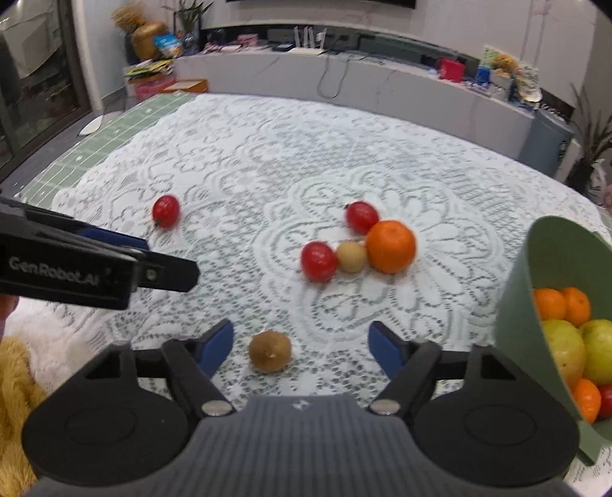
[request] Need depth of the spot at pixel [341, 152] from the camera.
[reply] 368 mm
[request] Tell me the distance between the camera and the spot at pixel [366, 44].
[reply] 1424 mm
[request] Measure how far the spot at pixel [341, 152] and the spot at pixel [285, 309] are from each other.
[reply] 247 mm
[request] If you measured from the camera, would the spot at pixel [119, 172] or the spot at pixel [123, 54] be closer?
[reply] the spot at pixel [119, 172]
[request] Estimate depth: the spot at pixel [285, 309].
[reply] 213 mm
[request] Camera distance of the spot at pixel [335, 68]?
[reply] 1375 mm
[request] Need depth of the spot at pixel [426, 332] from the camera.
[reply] 198 mm
